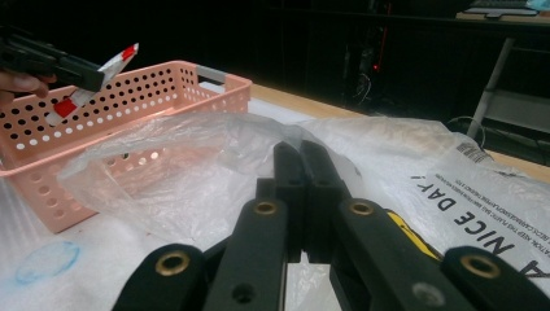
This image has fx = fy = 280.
Range to the tube at pixel (121, 58)?
[1] 304 millimeters
[2] 436 millimeters
Answer: 1
Would you say the basket at pixel (135, 97) sits under 830 millimeters away from the camera?
[1] Yes
[2] No
Answer: 1
Compare the depth of point (503, 75) and point (96, 77). Which is farther?
[1] point (503, 75)
[2] point (96, 77)
Answer: 1
Give me the range from the camera to point (123, 261).
[1] 248 millimeters
[2] 56 millimeters
[3] 118 millimeters
[4] 27 millimeters
Answer: 1
Checking: how far is the tube at pixel (121, 58) from the basket at pixel (135, 97)?
[1] 185 millimeters
[2] 374 millimeters
Answer: 1
For the log: distance between point (66, 65) and point (83, 97)?
[1] 58 millimeters
[2] 37 millimeters
Answer: 2
Verify: point (140, 153) has smaller depth from the camera than point (236, 58).
[1] No
[2] Yes
Answer: 2
I want to know how far point (123, 261) is from point (503, 75).
[1] 1674 millimeters
[2] 827 millimeters
[3] 6861 millimeters
[4] 3389 millimeters
Answer: 1
